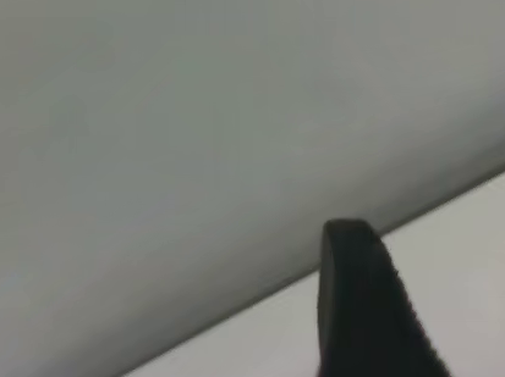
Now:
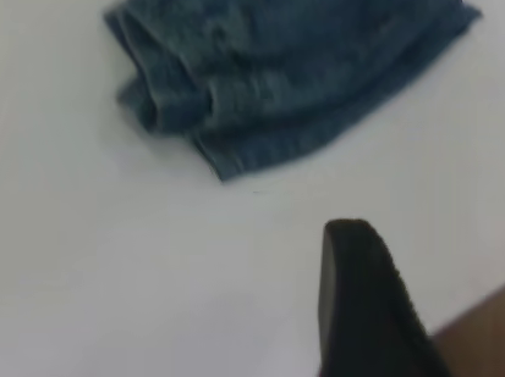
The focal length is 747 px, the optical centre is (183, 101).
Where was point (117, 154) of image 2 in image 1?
out of view
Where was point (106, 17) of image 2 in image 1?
out of view
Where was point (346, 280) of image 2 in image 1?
on the gripper
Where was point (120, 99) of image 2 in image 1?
out of view
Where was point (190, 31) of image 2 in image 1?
out of view
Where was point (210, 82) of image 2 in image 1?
out of view
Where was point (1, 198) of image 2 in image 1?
out of view
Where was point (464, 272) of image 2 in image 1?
out of view
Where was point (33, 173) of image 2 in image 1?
out of view
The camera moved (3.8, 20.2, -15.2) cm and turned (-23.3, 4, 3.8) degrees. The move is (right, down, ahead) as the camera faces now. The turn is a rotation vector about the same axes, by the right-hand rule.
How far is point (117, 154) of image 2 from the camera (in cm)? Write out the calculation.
Same point in image 1: out of view, so can't triangulate
Depth by eye ~ 53.6 cm
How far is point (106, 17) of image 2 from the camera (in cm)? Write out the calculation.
Same point in image 1: out of view, so can't triangulate
Depth by eye ~ 59.3 cm
